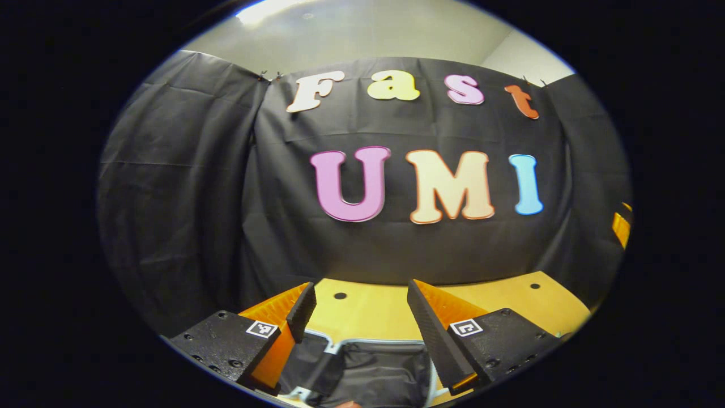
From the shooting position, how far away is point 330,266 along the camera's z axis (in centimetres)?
75.4

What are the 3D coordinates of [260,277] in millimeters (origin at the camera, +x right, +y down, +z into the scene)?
(-547, 424, 802)

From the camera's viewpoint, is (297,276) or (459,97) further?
(297,276)

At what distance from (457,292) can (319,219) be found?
657mm

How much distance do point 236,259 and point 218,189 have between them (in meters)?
0.40

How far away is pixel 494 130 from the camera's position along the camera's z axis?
506 mm

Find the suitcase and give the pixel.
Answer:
(371, 371)

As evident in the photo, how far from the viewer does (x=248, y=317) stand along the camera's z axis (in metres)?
0.07

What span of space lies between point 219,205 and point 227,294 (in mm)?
499

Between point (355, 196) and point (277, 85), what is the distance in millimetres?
864

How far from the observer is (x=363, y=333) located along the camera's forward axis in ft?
1.35

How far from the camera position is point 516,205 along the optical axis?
520 millimetres

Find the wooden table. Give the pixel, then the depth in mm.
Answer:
(374, 311), 523 mm

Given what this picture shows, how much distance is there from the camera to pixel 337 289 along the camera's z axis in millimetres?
680

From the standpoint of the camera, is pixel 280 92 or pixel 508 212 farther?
pixel 280 92

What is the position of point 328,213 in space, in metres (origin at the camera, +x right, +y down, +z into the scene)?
(-0.134, 0.026, 0.706)

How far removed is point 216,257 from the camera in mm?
602

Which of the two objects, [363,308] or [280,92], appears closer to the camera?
[363,308]

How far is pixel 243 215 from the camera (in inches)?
30.54
